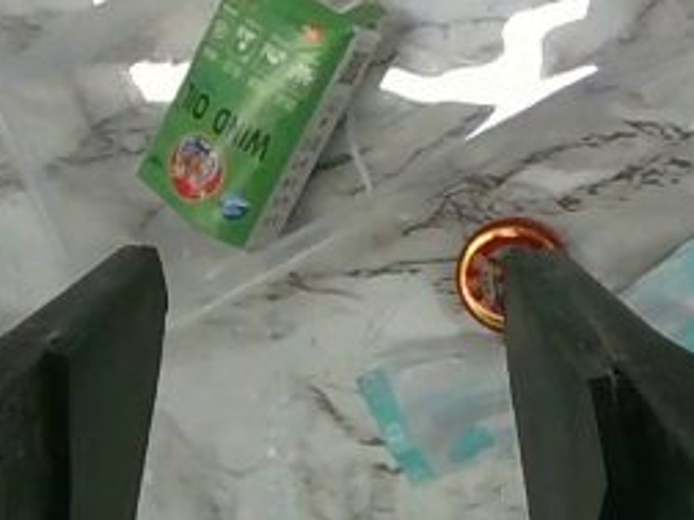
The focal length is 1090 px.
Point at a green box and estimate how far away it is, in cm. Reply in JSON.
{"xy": [260, 89], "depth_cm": 23.6}
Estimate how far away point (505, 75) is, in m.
0.24
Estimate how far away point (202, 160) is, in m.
0.24
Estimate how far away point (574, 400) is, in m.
0.11
